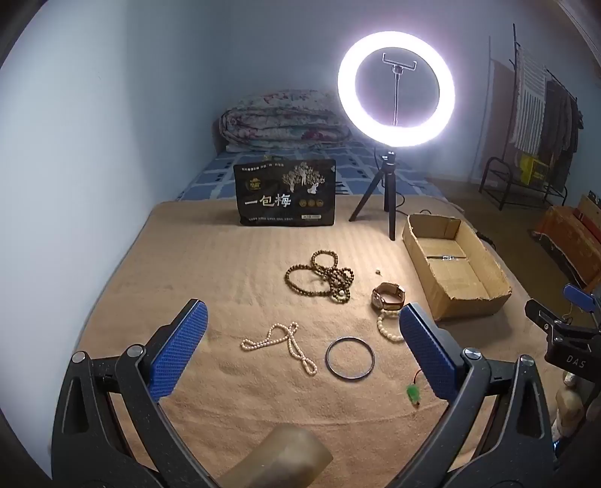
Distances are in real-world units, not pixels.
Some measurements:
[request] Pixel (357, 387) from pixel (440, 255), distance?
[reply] My estimate is 36.0 cm.
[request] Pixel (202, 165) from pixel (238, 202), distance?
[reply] My estimate is 60.0 cm.
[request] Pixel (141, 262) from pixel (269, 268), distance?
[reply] My estimate is 30.6 cm.
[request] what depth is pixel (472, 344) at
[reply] 28.1 cm or so.
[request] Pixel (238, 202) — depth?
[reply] Pixel (238, 202) sits about 53.7 cm away.
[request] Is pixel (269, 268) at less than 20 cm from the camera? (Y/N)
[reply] N
